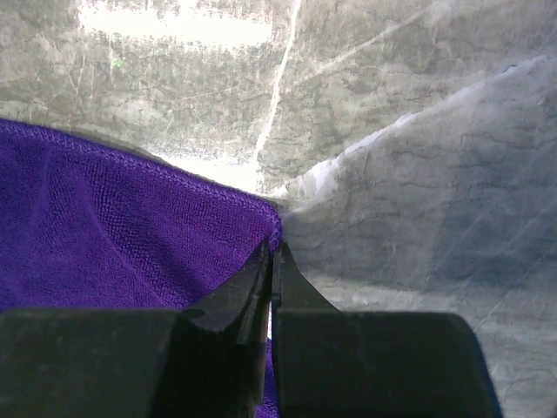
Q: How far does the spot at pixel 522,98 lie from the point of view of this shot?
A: The range from the camera to the spot at pixel 522,98 is 4.4 in.
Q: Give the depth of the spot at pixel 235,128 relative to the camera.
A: The camera is separated from the spot at pixel 235,128 by 5.1 in.
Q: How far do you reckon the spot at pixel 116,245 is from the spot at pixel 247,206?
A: The direct distance between the spot at pixel 116,245 and the spot at pixel 247,206 works out to 2.7 in.
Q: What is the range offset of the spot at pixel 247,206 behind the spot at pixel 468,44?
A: The offset in depth of the spot at pixel 247,206 relative to the spot at pixel 468,44 is 1.3 in.
